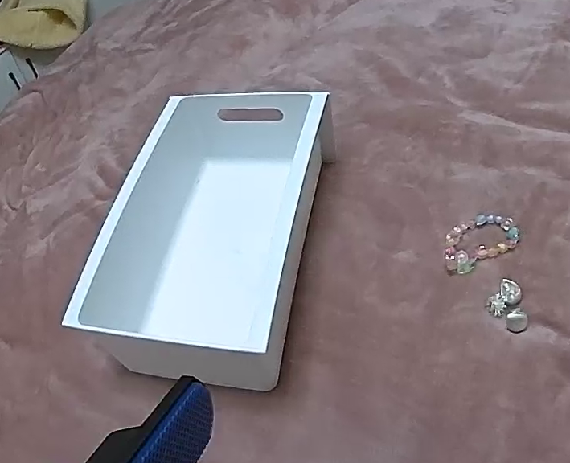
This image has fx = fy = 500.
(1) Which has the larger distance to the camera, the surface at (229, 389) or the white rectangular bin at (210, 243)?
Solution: The farther one is the white rectangular bin at (210, 243).
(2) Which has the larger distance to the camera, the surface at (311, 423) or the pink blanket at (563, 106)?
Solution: The farther one is the pink blanket at (563, 106).
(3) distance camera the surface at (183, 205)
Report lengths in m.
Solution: Around 0.57 m.
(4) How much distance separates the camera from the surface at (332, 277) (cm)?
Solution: The depth is 46 cm.
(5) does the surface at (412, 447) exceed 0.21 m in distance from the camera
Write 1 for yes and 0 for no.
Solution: 1
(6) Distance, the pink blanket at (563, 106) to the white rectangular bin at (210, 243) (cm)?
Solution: Straight line: 45 cm.
